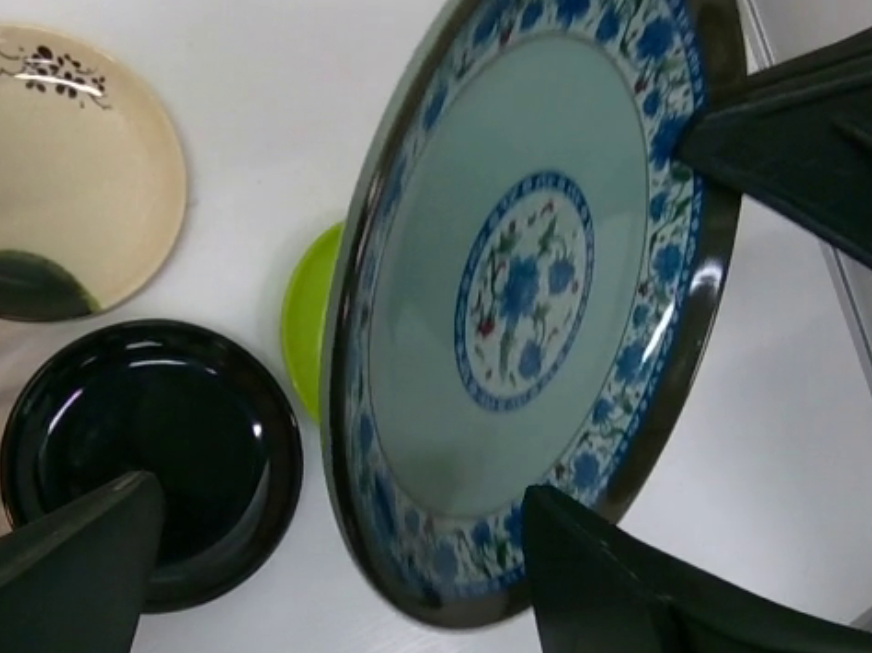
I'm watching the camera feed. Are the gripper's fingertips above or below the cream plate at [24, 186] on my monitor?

below

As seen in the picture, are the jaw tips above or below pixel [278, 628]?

above

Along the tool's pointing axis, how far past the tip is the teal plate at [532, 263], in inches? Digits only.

1.9

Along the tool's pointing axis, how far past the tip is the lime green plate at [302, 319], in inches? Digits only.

8.6

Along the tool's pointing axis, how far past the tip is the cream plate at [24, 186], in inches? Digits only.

9.5

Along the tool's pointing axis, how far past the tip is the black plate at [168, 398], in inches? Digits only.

6.4

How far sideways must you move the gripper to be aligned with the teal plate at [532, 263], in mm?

right: 43

